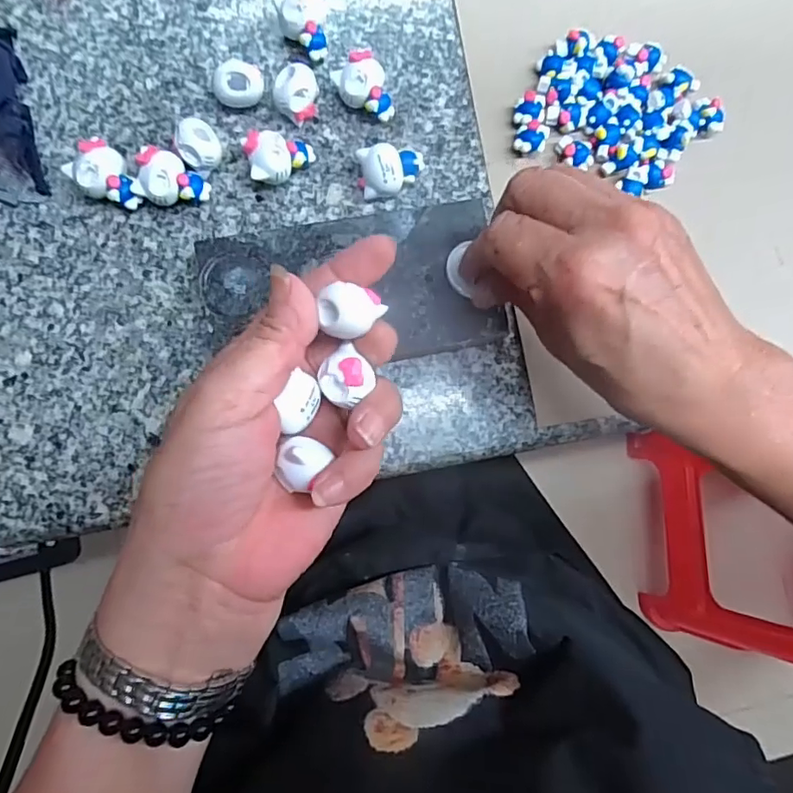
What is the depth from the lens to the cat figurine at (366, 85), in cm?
29.0
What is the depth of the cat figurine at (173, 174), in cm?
27.4
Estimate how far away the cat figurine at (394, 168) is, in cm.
28.6
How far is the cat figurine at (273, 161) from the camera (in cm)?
28.1
